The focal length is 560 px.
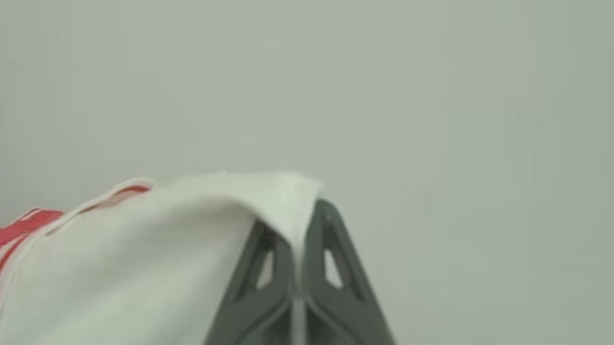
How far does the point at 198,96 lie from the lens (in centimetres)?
33.3

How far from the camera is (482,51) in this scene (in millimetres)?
294

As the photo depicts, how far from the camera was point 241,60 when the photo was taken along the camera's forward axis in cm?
32.6

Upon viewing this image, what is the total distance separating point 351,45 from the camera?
1.018 feet

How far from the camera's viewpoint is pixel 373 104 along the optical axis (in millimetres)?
309

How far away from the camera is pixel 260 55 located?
32.3 centimetres

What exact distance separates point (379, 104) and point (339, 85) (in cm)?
2.5

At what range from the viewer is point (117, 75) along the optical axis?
0.34 metres

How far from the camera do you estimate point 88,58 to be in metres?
0.35

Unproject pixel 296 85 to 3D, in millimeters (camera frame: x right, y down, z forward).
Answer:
(-6, -50, 319)

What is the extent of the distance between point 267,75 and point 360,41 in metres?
0.06

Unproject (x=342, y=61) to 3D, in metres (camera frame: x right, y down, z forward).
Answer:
(0.019, -0.062, 0.312)

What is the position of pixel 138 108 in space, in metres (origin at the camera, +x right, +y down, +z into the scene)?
(-0.105, -0.040, 0.341)

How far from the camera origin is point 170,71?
0.34 m
